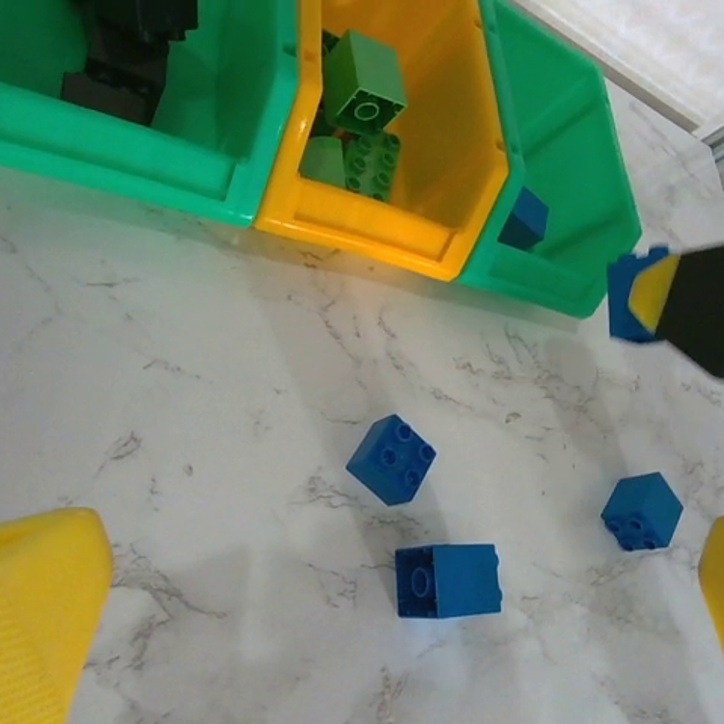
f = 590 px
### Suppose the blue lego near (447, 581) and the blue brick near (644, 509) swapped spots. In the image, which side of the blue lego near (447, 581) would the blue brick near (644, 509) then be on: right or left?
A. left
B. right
A.

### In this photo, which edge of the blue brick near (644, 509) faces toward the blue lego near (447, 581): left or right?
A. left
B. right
A.

